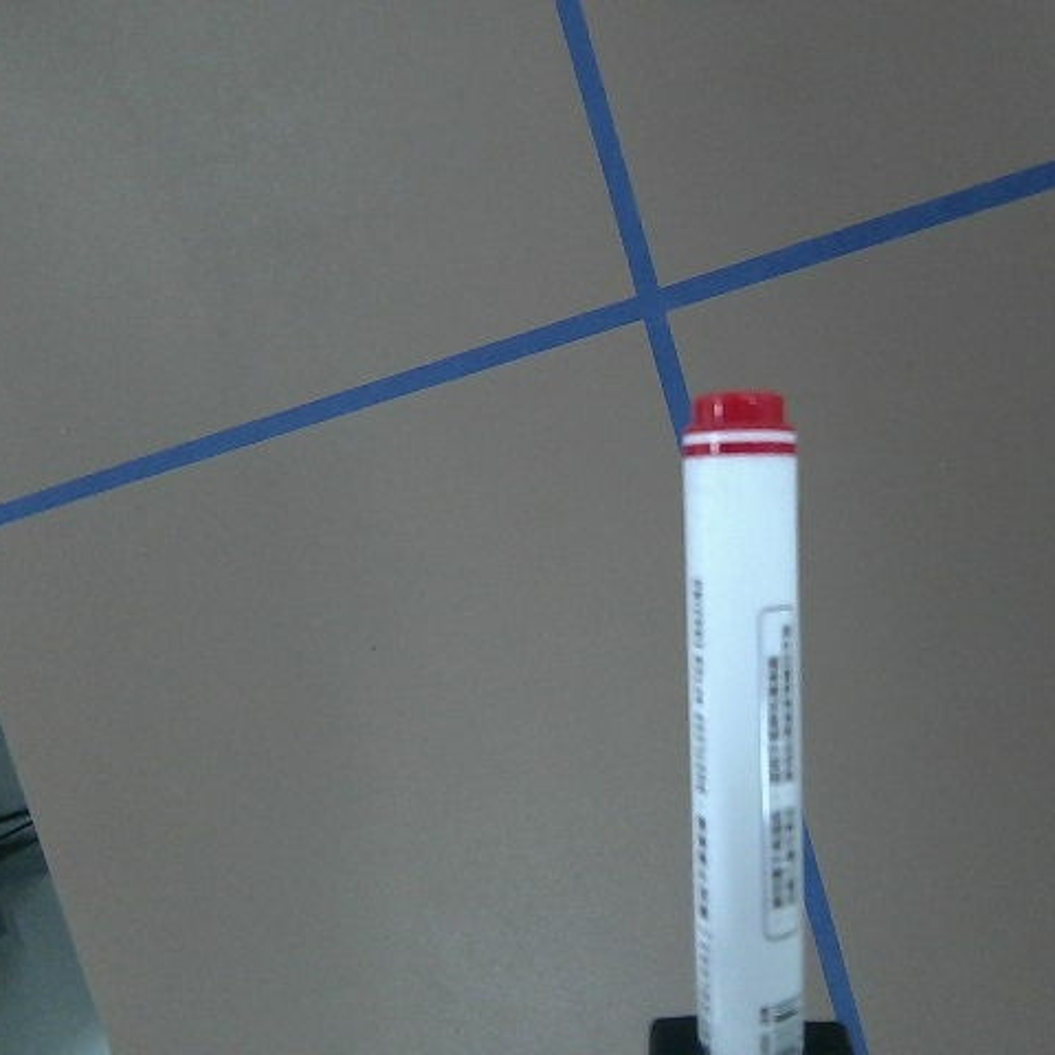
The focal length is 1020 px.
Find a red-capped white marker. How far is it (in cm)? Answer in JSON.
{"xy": [741, 728], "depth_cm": 12.5}
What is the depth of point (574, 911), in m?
0.475
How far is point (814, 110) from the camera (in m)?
0.402
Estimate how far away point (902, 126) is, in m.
0.396
